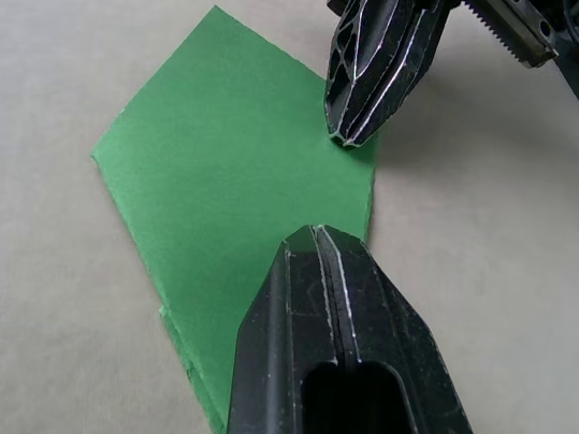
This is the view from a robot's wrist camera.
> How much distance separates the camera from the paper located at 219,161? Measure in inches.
Approx. 4.2in.
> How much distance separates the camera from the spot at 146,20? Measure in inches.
Approx. 5.5in.
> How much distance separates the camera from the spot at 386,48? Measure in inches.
Approx. 4.7in.
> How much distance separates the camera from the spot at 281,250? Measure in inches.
Approx. 3.0in.
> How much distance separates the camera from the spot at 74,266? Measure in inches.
Approx. 3.4in.
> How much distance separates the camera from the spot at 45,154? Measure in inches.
Approx. 4.0in.
